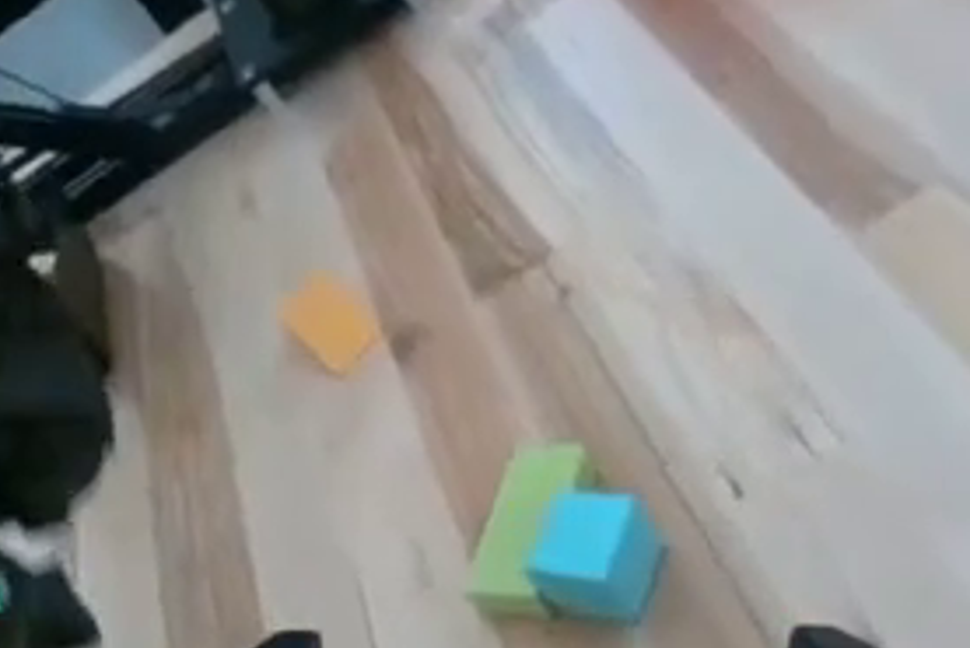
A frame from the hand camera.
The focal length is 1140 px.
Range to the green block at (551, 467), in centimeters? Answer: roughly 40.0 cm
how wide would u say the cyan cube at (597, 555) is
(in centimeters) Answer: roughly 3.9 cm
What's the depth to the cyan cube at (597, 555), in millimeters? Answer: roughly 350 mm
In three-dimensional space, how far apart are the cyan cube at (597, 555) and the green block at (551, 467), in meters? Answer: roughly 0.057 m
